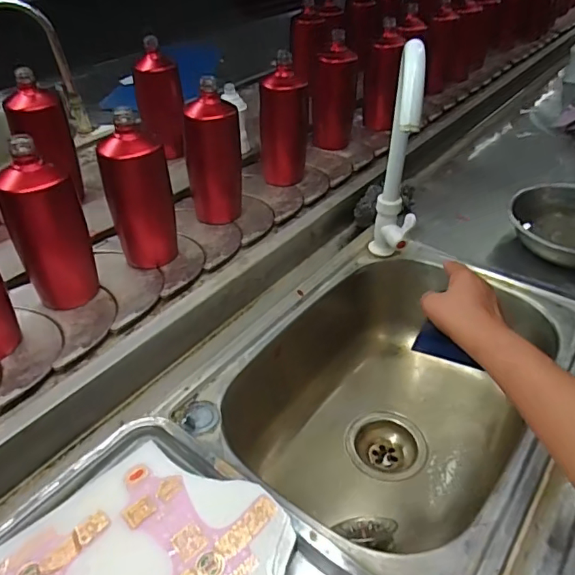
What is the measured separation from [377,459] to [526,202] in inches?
17.77

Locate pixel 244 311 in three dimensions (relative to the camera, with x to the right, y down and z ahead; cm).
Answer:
(-6.1, 3.4, 70.8)

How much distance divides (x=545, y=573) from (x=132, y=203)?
585 millimetres

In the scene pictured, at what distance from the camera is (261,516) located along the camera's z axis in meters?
0.423

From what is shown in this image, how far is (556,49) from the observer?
1.484m

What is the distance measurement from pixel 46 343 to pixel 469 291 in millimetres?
473

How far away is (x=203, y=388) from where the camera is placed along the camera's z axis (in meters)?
0.554

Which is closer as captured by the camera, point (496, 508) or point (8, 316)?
point (496, 508)

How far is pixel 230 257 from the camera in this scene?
707 millimetres

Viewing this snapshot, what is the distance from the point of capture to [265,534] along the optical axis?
416mm

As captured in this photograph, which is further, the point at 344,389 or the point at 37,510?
the point at 344,389

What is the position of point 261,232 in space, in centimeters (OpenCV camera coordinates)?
(-3.9, -8.4, 76.1)

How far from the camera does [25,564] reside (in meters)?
0.405

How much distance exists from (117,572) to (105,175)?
440 mm

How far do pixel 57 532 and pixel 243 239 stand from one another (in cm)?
44.4

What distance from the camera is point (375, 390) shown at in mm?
759

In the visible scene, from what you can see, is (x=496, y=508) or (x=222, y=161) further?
(x=222, y=161)

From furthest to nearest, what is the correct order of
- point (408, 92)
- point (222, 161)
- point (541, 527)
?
1. point (222, 161)
2. point (408, 92)
3. point (541, 527)

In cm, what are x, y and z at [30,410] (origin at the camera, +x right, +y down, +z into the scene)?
(-26.7, 12.7, 51.8)

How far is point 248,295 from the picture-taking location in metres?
0.718

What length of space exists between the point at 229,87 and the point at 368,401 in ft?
1.962

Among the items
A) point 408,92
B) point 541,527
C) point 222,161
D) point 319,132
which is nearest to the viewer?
point 541,527

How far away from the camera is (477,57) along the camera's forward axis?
4.620ft
